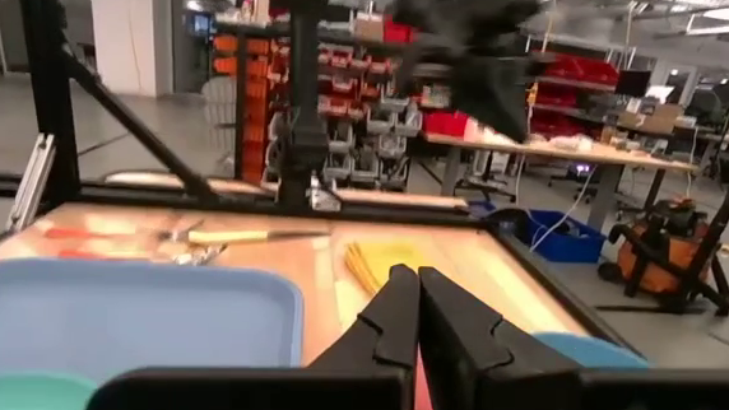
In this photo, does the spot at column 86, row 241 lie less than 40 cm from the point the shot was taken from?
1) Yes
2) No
2
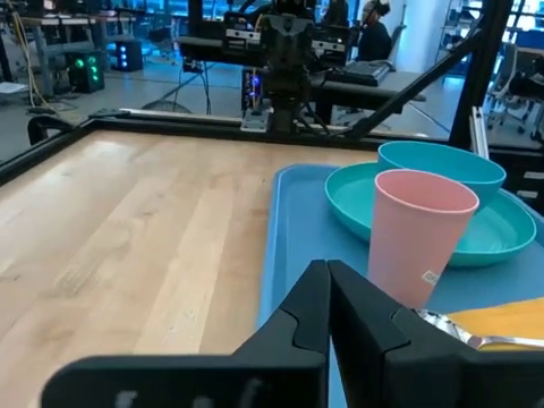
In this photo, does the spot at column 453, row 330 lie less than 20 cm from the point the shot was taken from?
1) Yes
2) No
2
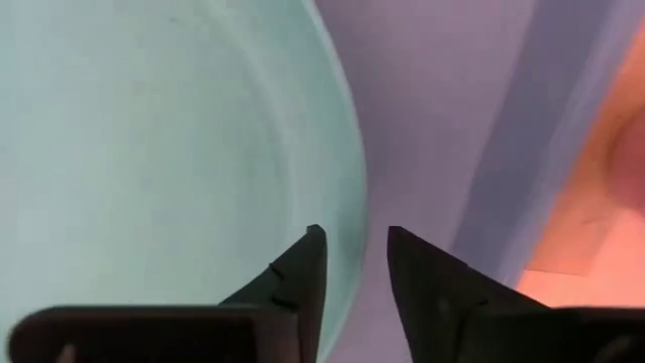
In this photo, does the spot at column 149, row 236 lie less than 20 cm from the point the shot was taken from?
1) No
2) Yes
2
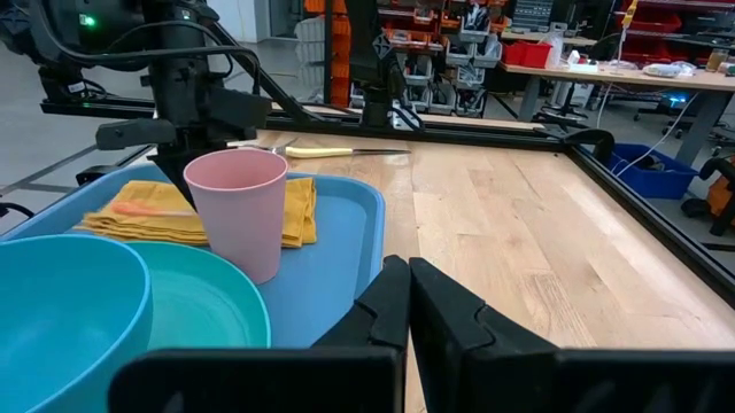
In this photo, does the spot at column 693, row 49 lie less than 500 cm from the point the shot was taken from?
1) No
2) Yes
2
